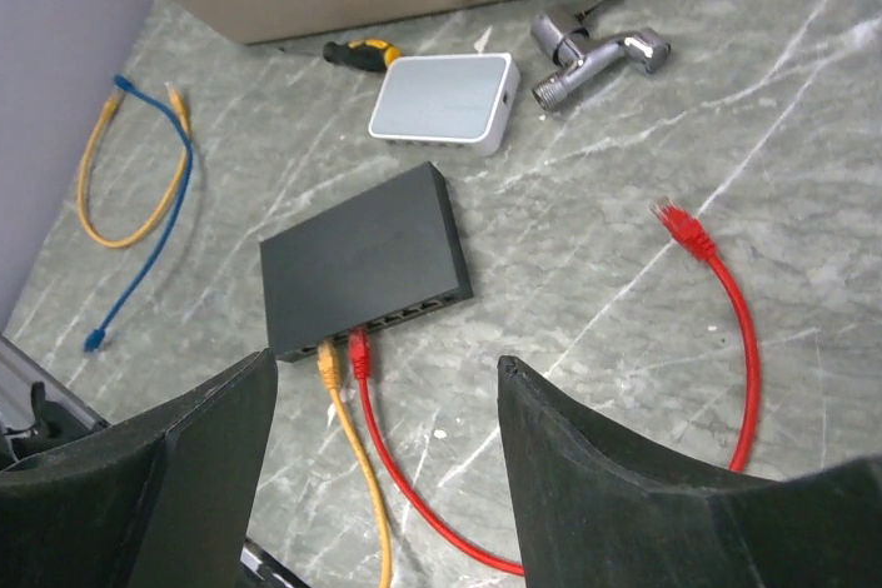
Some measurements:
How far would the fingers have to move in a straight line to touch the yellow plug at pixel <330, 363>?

0.246 m

